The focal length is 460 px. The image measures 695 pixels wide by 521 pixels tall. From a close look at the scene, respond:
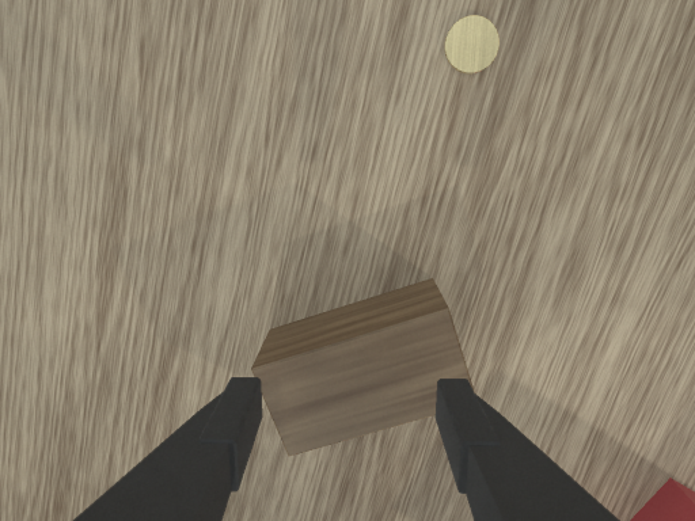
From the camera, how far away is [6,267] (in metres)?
0.186

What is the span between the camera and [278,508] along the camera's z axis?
0.213m

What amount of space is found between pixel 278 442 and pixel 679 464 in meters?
0.175

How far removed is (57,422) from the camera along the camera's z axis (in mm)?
204

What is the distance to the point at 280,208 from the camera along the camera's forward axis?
0.583 feet

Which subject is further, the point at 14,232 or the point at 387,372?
the point at 14,232

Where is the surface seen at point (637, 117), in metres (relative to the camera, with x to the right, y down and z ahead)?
(0.104, -0.051, 0.166)

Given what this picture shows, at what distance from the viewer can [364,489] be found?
20.9cm

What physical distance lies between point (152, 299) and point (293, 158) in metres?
0.082

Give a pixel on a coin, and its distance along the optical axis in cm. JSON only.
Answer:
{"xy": [471, 44], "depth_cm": 16.0}

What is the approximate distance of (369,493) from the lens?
209mm

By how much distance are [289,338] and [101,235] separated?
0.280 feet

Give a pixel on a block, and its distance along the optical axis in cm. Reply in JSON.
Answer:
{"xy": [359, 367], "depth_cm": 15.5}

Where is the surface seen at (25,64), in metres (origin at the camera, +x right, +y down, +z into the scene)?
(-0.116, -0.071, 0.167)

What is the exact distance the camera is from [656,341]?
0.188m

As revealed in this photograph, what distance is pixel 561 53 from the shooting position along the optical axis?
6.36 inches

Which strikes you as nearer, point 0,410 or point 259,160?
point 259,160

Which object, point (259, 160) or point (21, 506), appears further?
point (21, 506)

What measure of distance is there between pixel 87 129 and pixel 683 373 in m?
0.254
